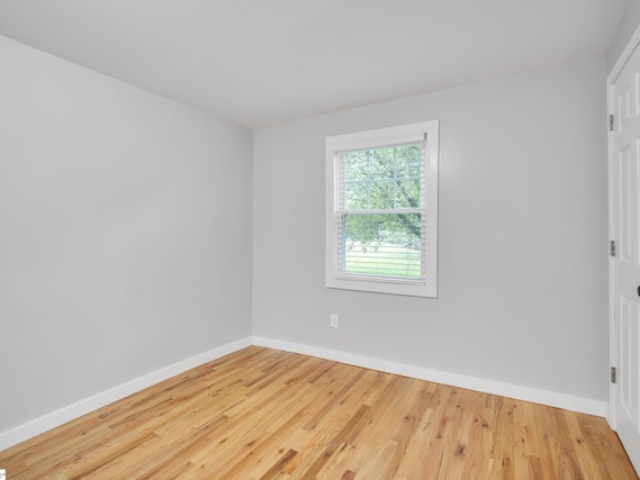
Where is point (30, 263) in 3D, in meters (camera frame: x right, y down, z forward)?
(-1.79, 0.15, 2.17)

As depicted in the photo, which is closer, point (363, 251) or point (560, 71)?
point (560, 71)

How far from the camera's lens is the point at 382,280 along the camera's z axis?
10.1ft

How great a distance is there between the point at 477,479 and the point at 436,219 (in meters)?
1.77

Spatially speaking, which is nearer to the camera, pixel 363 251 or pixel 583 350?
pixel 583 350

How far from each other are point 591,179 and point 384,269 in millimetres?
1669

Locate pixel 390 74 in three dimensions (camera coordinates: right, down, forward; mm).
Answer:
(530, -1227, 2488)

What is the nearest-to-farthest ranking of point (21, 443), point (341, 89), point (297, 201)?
point (21, 443) → point (341, 89) → point (297, 201)

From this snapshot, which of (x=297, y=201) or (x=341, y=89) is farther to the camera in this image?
(x=297, y=201)

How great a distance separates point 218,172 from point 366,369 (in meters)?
2.38

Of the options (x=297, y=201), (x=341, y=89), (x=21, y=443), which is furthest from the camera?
(x=297, y=201)

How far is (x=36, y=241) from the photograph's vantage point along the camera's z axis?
7.19 feet

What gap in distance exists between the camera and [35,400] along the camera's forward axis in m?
2.18

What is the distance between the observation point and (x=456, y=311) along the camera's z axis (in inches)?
107

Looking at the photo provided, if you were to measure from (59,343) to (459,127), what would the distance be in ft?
10.7

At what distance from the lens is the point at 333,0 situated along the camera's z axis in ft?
5.60

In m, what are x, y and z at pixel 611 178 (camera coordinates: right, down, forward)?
(1.81, -0.38, 2.02)

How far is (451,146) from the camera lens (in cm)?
271

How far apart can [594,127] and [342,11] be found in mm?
1830

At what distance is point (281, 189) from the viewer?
3.64m

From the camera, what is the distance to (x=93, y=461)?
6.20 ft

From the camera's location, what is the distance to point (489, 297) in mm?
2572

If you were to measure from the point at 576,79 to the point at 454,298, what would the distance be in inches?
69.9
